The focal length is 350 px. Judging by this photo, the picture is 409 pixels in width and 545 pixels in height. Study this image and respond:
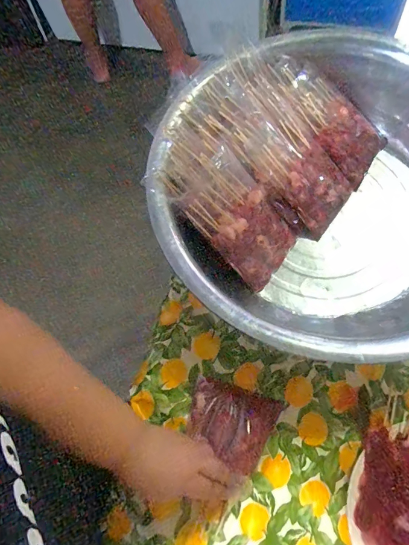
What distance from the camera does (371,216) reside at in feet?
2.20

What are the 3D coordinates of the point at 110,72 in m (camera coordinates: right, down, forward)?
(-0.110, -0.239, 0.434)

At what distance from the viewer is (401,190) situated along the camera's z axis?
676 millimetres

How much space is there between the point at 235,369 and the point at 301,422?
0.14m

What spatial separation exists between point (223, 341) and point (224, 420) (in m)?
0.13

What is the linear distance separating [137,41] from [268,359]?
50.4 cm

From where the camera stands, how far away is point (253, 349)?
611 mm

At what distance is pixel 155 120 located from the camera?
1.899 ft

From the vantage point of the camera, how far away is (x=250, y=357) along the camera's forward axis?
0.61 m

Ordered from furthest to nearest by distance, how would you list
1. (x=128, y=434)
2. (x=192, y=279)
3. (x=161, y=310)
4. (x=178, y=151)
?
(x=161, y=310)
(x=178, y=151)
(x=192, y=279)
(x=128, y=434)

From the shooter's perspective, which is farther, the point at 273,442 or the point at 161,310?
the point at 161,310

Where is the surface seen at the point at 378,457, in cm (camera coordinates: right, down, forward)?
(25.8, 27.4, 50.2)

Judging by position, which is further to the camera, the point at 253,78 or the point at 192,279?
the point at 253,78

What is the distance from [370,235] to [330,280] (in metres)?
0.12

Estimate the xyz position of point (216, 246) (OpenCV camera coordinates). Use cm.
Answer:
(2.2, -4.4, 59.9)

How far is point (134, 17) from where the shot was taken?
0.41m

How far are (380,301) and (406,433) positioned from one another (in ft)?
0.70

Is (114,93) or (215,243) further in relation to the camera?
(215,243)

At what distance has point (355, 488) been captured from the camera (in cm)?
50.2

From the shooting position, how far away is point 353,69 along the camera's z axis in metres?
0.63

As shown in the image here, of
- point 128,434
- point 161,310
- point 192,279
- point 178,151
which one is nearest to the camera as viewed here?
point 128,434

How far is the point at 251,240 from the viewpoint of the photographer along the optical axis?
1.981 feet

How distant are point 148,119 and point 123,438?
1.503ft
